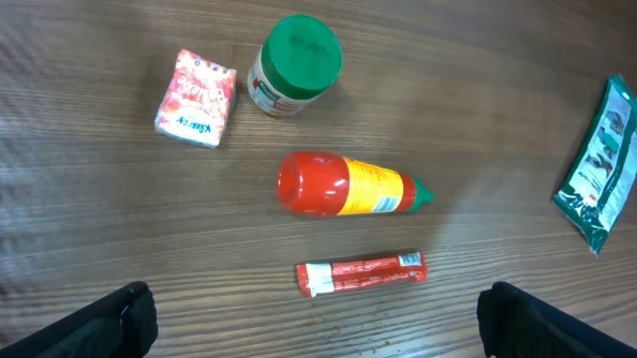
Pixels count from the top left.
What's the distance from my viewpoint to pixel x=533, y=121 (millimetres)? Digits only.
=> 520
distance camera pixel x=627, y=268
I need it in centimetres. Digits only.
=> 57
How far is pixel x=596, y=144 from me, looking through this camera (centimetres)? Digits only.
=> 54
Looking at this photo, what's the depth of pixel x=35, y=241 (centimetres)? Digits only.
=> 27
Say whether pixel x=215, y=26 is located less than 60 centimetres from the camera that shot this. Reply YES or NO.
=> YES
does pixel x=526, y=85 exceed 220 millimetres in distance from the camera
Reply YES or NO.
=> YES
